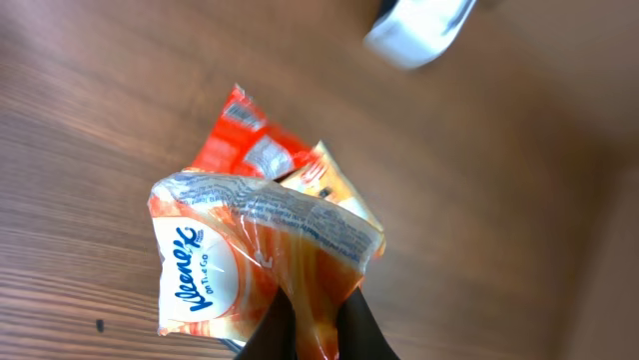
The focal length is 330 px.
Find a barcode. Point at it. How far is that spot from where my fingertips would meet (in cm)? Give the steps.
Where the fingertips would meet: at (316, 295), depth: about 9.5 cm
Barcode: at (238, 113), depth: about 32.8 cm
Forward = object depth - fingertip depth = 32.8 - 9.5 = 23.3 cm
Right of the fingertips: about -8.2 cm
Down from the fingertips: about -10.2 cm
Straight-line distance = sqrt(forward^2 + right^2 + down^2) = sqrt(23.3^2 + (-8.2)^2 + (-10.2)^2) = 26.7 cm
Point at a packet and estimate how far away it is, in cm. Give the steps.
Pixel: (250, 149)
Edge pixels: (214, 128), (290, 171)
Apparent size = sqrt((290 - 214)^2 + (171 - 128)^2) = 87 px
Physical size: about 9.1 cm
Depth = focal length * physical size / apparent size = 330 * 9.1 / 87 = 34.5 cm
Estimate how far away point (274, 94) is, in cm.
34.4
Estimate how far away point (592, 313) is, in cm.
72.5
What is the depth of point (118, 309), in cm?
29.6
